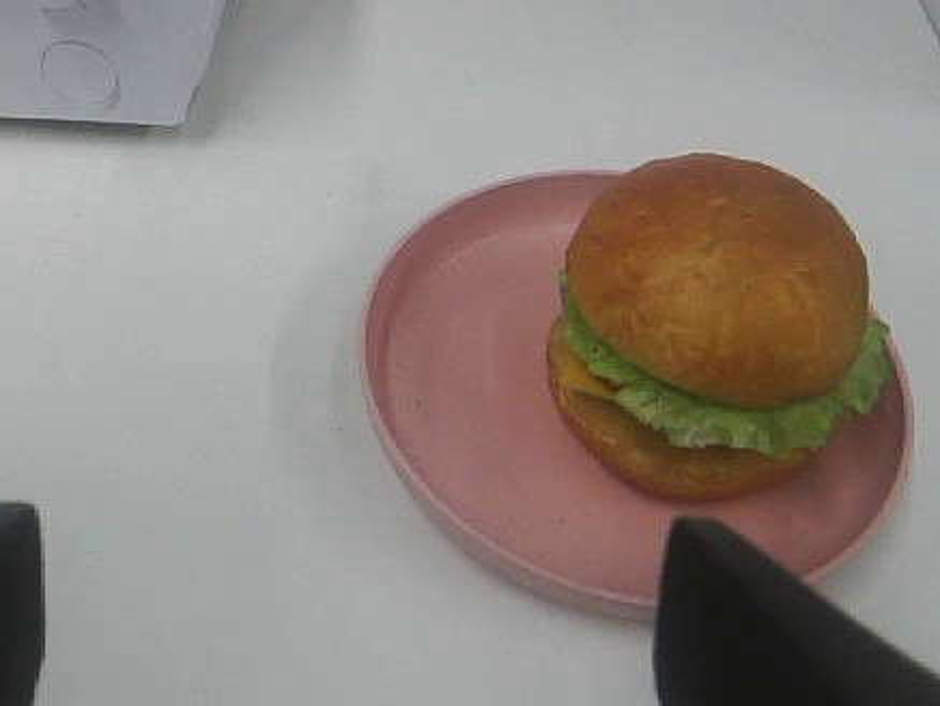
Q: How far ahead of your fingertips is the pink round plate seen at 459,366, counting only the way the gripper faces? Reply in plain English.
A: 293 mm from the fingertips.
Q: left/right distance from the fingertips to the pink round plate seen at 459,366
Reply in plain English.
A: Roughly 45 mm to the right for the pink round plate seen at 459,366.
Q: Say the depth of the burger seen at 721,313. Reply in plain English.
A: 344 mm, roughly.
Q: Exercise: find the lateral displacement from the fingertips to the burger seen at 721,313. Reply in plain English.
A: From here, 119 mm to the right.
